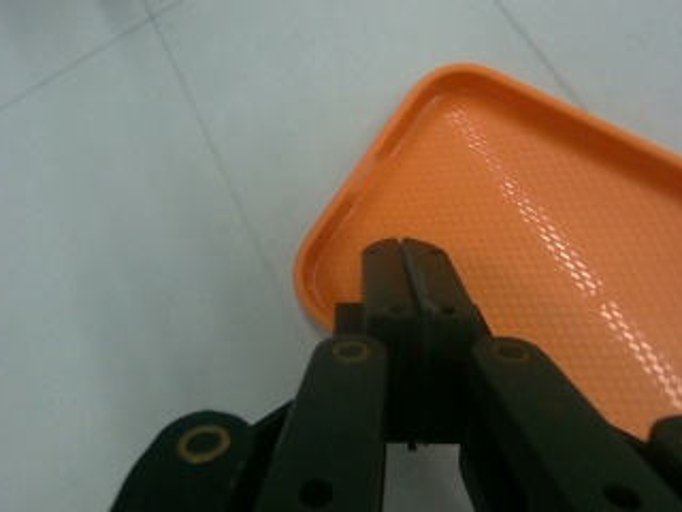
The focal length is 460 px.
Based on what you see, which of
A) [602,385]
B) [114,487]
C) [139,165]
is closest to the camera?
[602,385]

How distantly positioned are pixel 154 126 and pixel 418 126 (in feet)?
0.266

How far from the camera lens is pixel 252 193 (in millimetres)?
131

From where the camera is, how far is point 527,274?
108mm

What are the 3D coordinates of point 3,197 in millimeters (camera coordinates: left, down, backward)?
(108, -19, -151)

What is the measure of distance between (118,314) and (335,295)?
2.47 inches

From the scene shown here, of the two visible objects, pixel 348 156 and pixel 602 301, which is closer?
pixel 602 301

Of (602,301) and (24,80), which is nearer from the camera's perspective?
(602,301)

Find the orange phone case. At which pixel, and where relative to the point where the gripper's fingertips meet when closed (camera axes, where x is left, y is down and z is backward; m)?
(589,257), offset (-0.045, -0.006, 0.006)

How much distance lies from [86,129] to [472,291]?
0.129 meters

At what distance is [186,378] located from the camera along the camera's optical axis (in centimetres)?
12.3

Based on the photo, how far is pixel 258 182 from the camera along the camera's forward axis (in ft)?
0.432

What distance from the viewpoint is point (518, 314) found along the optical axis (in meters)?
0.107

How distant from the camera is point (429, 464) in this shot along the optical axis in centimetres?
10.4

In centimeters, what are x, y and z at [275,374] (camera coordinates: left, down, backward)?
(1.6, 3.0, -11.8)

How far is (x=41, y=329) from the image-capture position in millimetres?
136

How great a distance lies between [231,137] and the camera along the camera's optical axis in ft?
0.450

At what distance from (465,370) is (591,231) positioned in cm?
5.8
